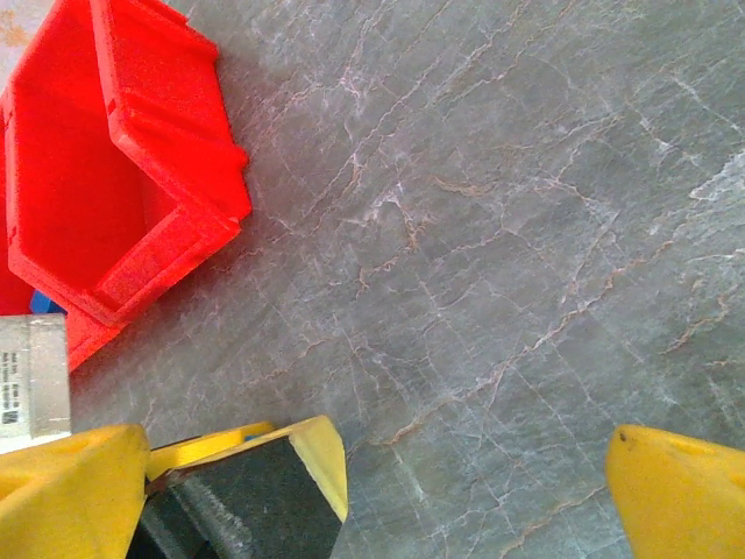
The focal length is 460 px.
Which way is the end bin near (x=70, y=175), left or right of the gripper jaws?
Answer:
left
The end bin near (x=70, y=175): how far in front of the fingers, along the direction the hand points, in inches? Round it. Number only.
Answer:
9
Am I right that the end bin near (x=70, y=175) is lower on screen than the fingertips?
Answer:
no
